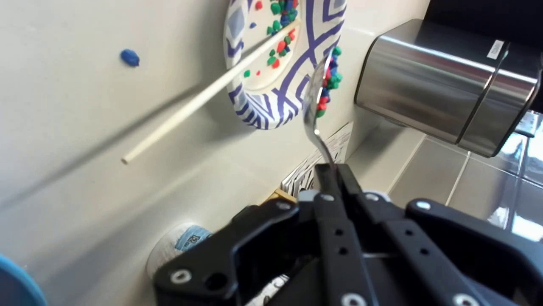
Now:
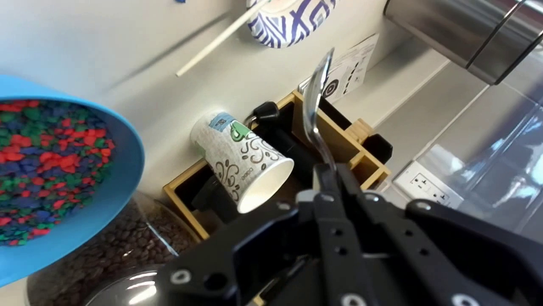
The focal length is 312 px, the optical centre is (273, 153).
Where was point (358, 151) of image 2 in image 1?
hidden
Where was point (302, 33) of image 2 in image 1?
[290, 111]
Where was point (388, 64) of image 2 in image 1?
[363, 154]
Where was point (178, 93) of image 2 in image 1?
[128, 203]
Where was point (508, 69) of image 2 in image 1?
[503, 139]
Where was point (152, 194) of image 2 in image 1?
out of view
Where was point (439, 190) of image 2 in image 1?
hidden
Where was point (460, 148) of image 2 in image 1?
hidden
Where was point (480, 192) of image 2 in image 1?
hidden
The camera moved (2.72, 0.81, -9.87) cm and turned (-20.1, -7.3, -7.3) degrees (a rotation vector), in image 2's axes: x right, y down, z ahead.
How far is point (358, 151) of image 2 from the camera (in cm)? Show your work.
Same point in image 1: hidden, so can't triangulate
Estimated depth ≈ 45.9 cm
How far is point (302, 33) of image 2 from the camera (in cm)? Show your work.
Same point in image 1: (290, 111)
Lens distortion: small
Corrected for the turn = (290, 111) rotated by (20.1, 7.3, 7.3) degrees = (349, -7)
Shift in x = 349 - 302 = 47 px
Pixels from centre = 349 - 273 = 76 px
Depth = (focal length · move right - pixels from centre · move ahead) / shift = (312 · 2.72 - 76 · (-9.87)) / 47 = (848.64 - (-750.12)) / 47 = 1598.76 / 47 = 34.0 cm
